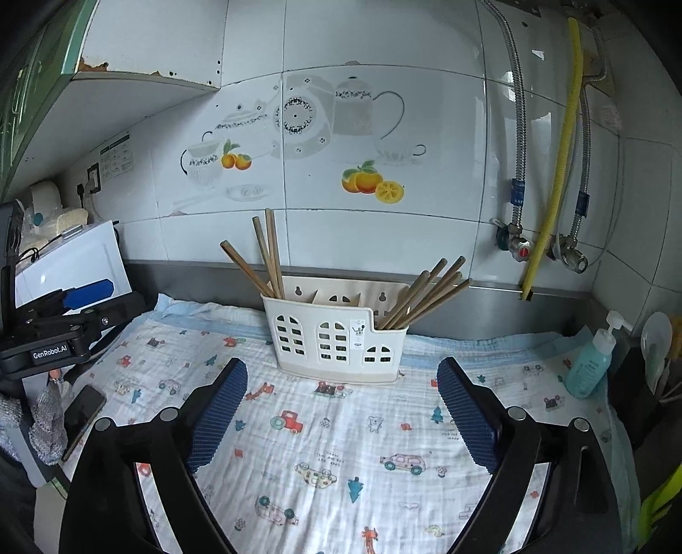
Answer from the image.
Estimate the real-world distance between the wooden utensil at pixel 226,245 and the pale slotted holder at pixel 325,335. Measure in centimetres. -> Estimated: 17.0cm.
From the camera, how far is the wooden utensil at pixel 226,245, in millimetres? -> Close to 270mm.
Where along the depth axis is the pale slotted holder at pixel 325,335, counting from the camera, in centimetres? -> Roughly 34.2cm.
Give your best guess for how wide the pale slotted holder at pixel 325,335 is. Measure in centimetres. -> Best guess: 18.6cm.
